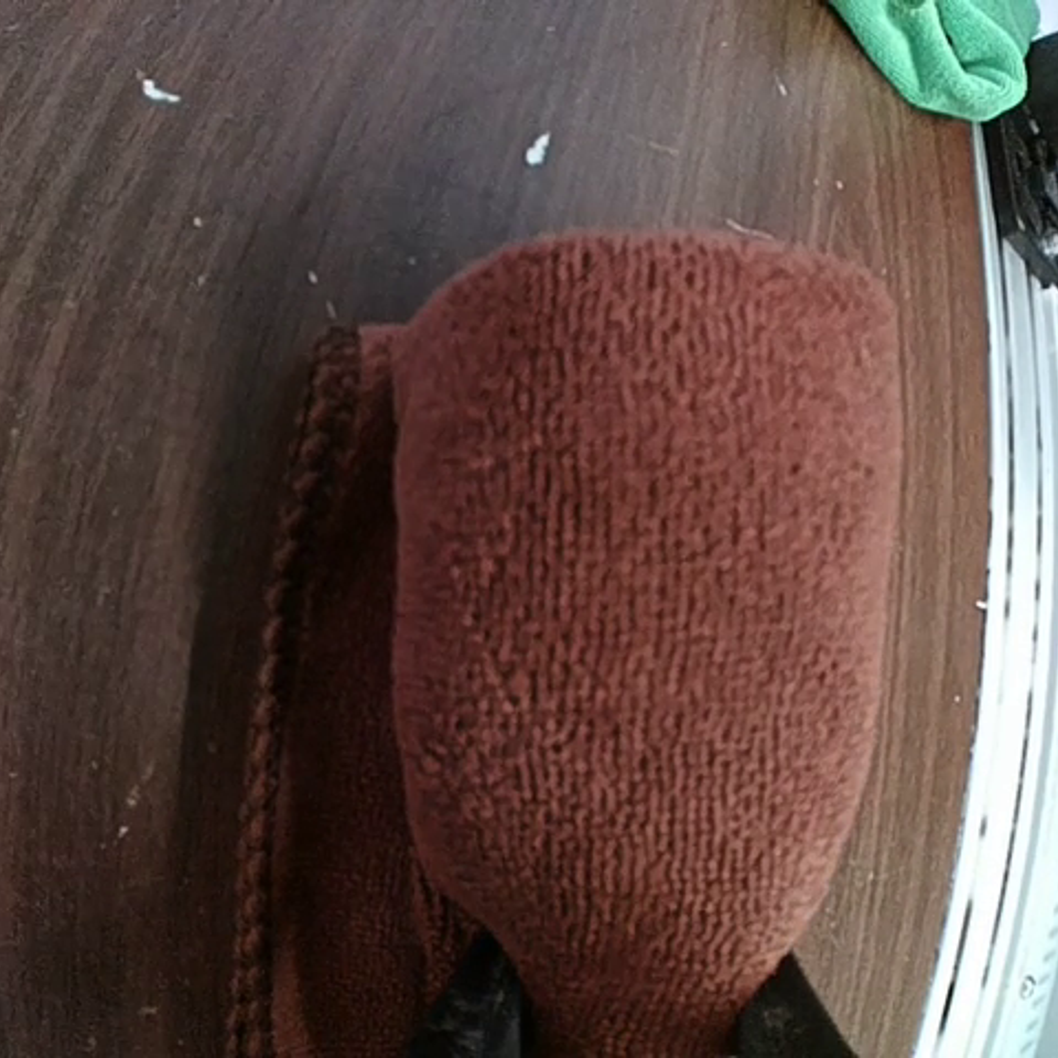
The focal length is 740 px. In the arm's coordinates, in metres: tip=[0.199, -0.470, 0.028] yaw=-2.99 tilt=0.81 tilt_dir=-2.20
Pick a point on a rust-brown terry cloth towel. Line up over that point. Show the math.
Rust-brown terry cloth towel: pixel (602, 759)
Spot straight below the gripper: (536, 887)
Error right in the picture ≈ -0.022 m (measured parallel to the ground, though from here the point appears right of the landing spot)
Error up in the picture ≈ 0.031 m
Picture right, in the arm's axes = (cos(yaw), sin(yaw)) = (cos(-2.99), sin(-2.99)) = (-0.989, -0.151)
Picture up, in the arm's axes = (-sin(yaw), cos(yaw)) = (0.151, -0.989)
Move = error right * picture right + error up * picture up = -0.022 * (-0.989, -0.151) + 0.031 * (0.151, -0.989) = (0.026, -0.027) m
New position = tip + move = (0.199, -0.470) + (0.026, -0.027) = (0.225, -0.497) m
Distance to move = sqrt(0.026^2 + (-0.027)^2) = 0.037 m
Lined up before the move (within 0.02 m)? 0.037 >= 0.02, so no
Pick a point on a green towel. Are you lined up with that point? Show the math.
Green towel: pixel (948, 54)
Spot straight below the gripper: (536, 887)
Error right in the picture ≈ 0.145 m
Error up in the picture ≈ 0.244 m
Picture right, in the arm's axes = (cos(yaw), sin(yaw)) = (cos(-2.99), sin(-2.99)) = (-0.989, -0.151)
Picture up, in the arm's axes = (-sin(yaw), cos(yaw)) = (0.151, -0.989)
Move = error right * picture right + error up * picture up = 0.145 * (-0.989, -0.151) + 0.244 * (0.151, -0.989) = (-0.107, -0.263) m
New position = tip + move = (0.199, -0.470) + (-0.107, -0.263) = (0.092, -0.733) m
Distance to move = sqrt((-0.107)^2 + (-0.263)^2) = 0.284 m
Lined up (within 0.02 m)? 0.284 >= 0.02, so no
